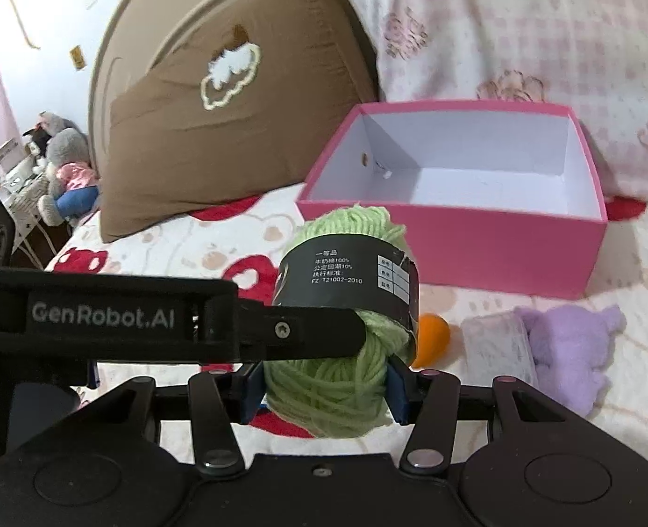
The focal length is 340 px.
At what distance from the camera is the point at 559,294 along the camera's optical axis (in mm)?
283

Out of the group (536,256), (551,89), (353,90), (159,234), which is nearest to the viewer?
(536,256)

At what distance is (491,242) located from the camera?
274mm

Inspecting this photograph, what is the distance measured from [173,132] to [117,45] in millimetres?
388

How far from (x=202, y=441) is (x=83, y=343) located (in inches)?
1.31

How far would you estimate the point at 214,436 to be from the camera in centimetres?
6.3

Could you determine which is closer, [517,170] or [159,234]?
[517,170]

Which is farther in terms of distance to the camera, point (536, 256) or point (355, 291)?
point (536, 256)

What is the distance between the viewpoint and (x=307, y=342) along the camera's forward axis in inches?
3.97

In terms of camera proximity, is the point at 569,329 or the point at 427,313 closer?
the point at 569,329

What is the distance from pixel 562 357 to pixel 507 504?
0.819 feet

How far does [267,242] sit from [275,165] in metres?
0.133

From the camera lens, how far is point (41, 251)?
3.359 ft

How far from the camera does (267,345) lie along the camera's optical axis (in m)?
0.089

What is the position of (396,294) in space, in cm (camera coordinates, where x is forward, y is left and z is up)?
(13.3, -2.8, -1.2)

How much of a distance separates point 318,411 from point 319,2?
0.524m

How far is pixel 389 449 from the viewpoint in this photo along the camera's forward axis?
0.251 m

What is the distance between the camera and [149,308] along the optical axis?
0.073 meters

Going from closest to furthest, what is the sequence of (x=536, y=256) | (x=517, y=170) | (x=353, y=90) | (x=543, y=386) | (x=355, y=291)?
(x=355, y=291), (x=543, y=386), (x=536, y=256), (x=517, y=170), (x=353, y=90)

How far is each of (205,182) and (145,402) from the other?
0.550 metres

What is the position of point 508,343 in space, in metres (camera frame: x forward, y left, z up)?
(0.261, -0.157, -0.066)

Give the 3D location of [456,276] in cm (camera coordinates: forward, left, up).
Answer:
(32.7, -13.1, -1.2)

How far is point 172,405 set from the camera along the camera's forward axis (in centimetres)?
8.5
